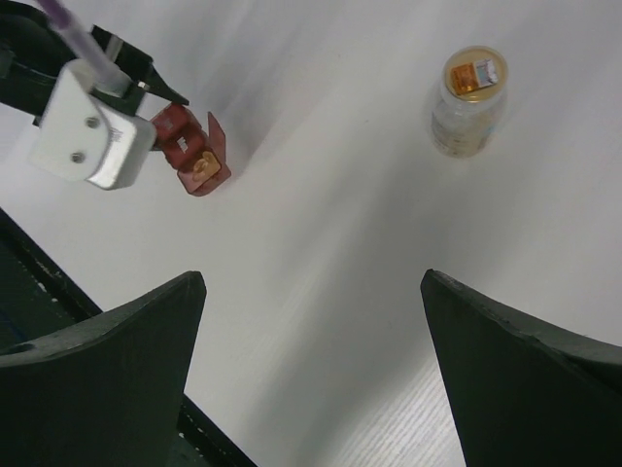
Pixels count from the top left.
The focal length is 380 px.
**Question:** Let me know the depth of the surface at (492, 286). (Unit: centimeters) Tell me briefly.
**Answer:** Depth: 30.4 cm.

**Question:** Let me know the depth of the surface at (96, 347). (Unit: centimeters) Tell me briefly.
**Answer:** Depth: 7.7 cm.

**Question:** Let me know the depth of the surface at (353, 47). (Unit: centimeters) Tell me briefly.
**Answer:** Depth: 36.3 cm.

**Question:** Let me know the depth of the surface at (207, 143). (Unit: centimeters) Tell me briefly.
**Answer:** Depth: 32.8 cm.

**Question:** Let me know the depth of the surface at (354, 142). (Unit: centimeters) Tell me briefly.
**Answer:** Depth: 35.1 cm.

